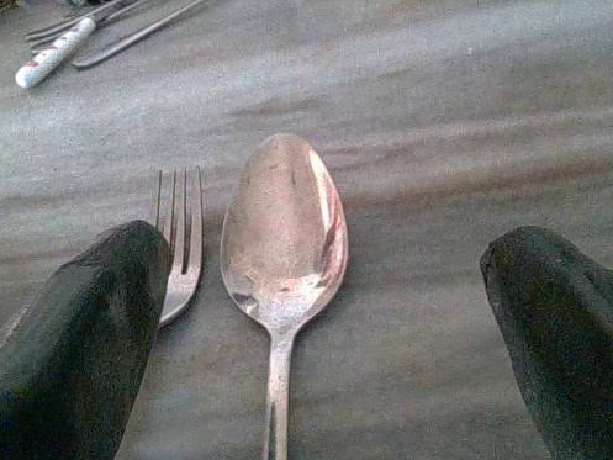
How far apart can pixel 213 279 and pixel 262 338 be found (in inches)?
1.11

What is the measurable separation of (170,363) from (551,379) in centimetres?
9.6

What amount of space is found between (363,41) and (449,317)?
0.552ft

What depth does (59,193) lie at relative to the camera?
205 mm

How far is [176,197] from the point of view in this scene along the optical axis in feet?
0.616

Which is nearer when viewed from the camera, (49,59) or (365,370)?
(365,370)

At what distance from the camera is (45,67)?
292 mm

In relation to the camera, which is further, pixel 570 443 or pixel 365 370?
pixel 365 370

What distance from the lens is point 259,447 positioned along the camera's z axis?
117 mm

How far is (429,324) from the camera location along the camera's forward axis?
0.133m

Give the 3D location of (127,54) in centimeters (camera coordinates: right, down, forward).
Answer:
(-10.9, -10.6, 29.7)

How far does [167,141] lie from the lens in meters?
0.219

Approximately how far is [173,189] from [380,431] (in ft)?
0.393

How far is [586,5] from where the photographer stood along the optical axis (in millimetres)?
237

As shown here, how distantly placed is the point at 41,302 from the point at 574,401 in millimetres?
77

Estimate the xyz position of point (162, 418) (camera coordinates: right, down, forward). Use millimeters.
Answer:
(-36, 48, 126)

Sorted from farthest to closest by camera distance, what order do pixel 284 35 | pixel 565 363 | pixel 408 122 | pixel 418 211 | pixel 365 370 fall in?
pixel 284 35 → pixel 408 122 → pixel 418 211 → pixel 365 370 → pixel 565 363

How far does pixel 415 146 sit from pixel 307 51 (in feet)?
0.331

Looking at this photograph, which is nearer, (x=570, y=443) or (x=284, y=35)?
(x=570, y=443)

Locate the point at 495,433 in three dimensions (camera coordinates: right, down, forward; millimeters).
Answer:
(41, 44, 111)

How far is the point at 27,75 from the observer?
11.20 inches

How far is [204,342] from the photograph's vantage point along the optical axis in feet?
0.460

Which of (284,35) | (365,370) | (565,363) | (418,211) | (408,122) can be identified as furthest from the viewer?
(284,35)
